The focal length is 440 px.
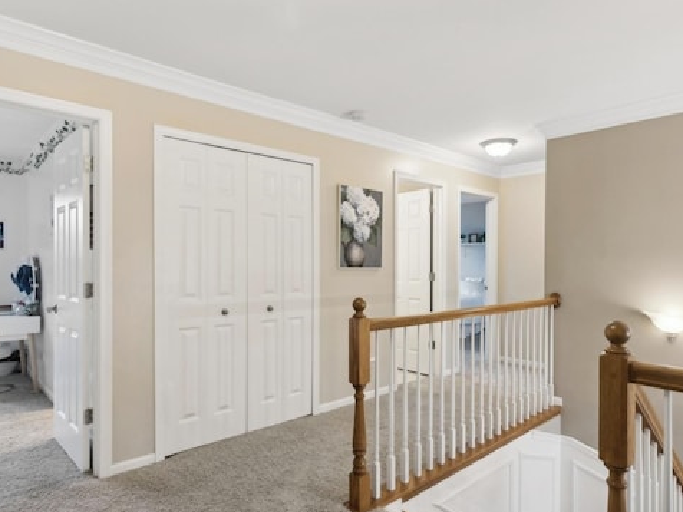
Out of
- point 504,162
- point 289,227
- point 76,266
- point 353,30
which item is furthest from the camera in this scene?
point 504,162

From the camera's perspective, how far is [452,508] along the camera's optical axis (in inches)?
112

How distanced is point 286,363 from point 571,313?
2377mm

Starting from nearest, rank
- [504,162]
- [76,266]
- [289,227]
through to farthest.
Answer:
[76,266] → [289,227] → [504,162]

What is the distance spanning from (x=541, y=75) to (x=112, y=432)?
334cm

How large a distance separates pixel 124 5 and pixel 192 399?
2223mm

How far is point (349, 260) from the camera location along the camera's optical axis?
3.77m

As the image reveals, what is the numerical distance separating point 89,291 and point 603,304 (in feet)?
11.9

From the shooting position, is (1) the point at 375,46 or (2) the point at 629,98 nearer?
(1) the point at 375,46

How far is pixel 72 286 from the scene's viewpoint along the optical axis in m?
2.82

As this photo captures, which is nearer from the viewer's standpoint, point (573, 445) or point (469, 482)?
point (469, 482)

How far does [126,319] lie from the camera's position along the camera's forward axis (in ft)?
8.65

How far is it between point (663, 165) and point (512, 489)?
8.74 ft

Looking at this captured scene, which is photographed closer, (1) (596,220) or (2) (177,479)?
(2) (177,479)

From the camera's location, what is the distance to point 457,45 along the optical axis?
237cm

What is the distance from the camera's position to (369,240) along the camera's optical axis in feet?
12.8

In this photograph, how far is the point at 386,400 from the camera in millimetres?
3809

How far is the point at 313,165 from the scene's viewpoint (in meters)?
3.53

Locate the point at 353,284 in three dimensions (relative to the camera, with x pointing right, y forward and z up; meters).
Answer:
(0.11, 3.82, -0.25)

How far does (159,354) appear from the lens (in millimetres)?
2752

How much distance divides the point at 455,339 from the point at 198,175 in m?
1.96

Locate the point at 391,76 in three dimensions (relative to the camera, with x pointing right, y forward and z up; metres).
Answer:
(0.32, 2.80, 1.14)

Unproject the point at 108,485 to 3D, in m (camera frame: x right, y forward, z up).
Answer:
(-1.25, 2.46, -1.24)
